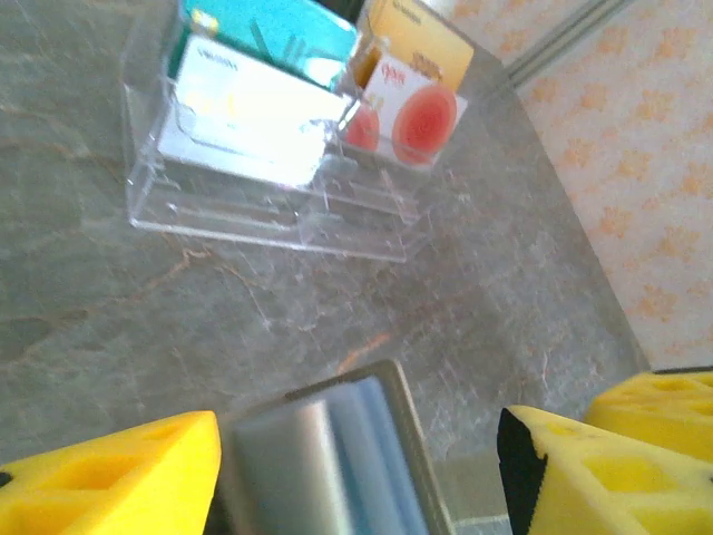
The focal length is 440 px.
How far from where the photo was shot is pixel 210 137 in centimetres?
20.8

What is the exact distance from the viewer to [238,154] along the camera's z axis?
0.726ft

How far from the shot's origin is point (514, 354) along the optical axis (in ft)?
1.259

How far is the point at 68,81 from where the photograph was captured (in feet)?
0.703

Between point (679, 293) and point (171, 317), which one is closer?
point (171, 317)

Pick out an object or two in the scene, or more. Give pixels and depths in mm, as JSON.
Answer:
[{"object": "holder", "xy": [267, 203], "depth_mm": 256}]

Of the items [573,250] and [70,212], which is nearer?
[70,212]

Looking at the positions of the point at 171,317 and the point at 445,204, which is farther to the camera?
the point at 445,204

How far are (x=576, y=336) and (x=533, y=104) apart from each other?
521 mm

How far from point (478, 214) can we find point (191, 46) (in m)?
0.343

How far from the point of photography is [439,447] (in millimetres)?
275

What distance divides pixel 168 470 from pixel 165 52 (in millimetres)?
181

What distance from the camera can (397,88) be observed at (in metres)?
0.263

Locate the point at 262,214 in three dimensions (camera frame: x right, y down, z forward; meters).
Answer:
(-0.051, -0.031, 0.252)

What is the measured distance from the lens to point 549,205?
63.3 centimetres

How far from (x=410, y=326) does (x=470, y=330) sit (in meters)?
0.073

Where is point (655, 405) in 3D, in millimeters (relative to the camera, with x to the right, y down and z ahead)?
(83, 37, 118)

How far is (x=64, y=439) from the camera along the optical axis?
154mm
